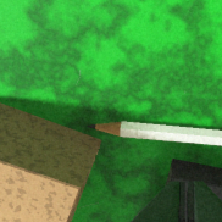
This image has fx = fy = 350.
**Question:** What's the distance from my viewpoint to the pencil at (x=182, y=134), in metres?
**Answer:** 0.20 metres.

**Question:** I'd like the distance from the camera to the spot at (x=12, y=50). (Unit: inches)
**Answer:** 8 inches.

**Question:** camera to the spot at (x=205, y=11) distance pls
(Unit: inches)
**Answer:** 7 inches.

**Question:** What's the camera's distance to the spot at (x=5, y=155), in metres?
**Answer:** 0.18 metres.

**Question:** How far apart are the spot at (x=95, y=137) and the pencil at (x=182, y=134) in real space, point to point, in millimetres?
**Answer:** 55 millimetres.

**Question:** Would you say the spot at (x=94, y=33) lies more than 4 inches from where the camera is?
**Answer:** Yep.

